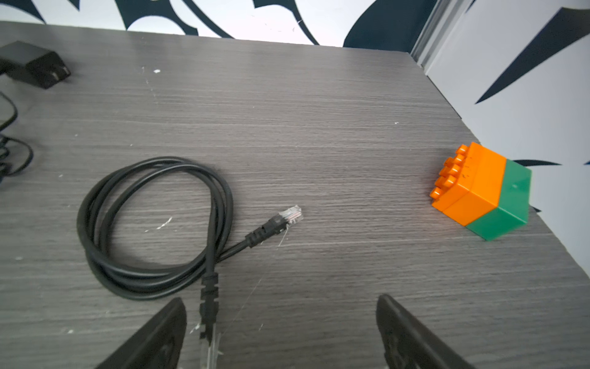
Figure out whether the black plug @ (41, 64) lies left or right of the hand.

left

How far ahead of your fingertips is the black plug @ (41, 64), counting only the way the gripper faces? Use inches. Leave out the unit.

7.7

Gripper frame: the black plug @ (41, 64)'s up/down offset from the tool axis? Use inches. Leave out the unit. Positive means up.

+3.9

